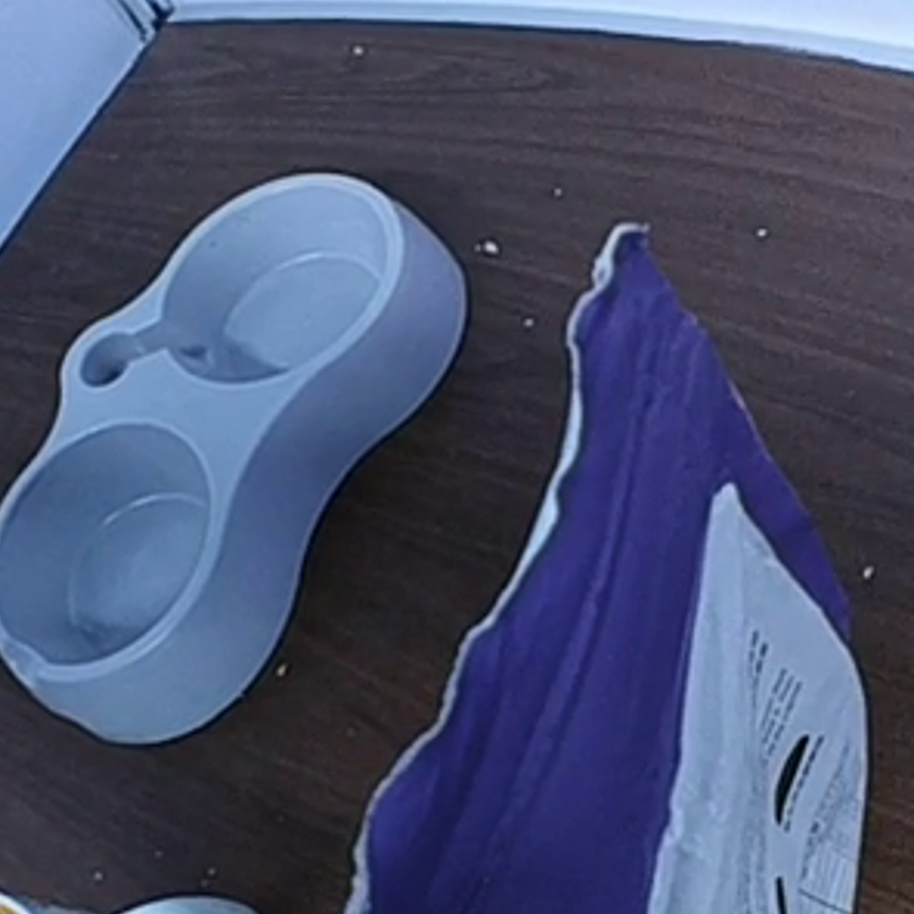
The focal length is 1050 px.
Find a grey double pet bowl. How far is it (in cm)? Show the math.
Pixel: (156, 450)
Edge pixels: (47, 701), (365, 184)
Apparent size = √((365 - 47)² + (701 - 184)²) = 607 px
Physical size ≈ 29.1 cm
Distance = focal length · physical size / apparent size = 1050 · 29.1 / 607 = 50.3 cm
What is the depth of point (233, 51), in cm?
70.7
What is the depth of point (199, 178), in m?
0.65
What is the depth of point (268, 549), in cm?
46.4
